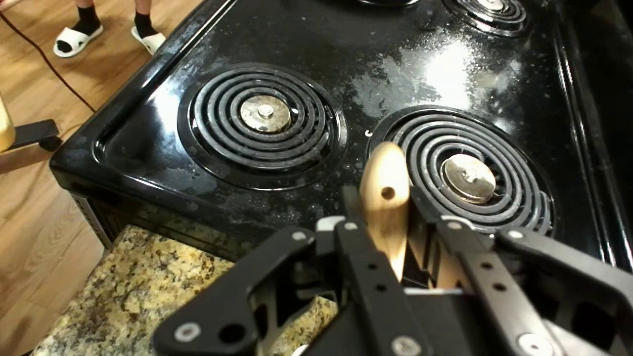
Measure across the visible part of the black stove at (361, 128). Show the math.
Actual size ≈ 61.9 cm
Edge pixels: (87, 122), (604, 135)
Apparent size = √((604 - 87)² + (135 - 122)²) = 517 px
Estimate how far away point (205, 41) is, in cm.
45.5
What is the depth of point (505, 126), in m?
0.487
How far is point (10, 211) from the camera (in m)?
1.172
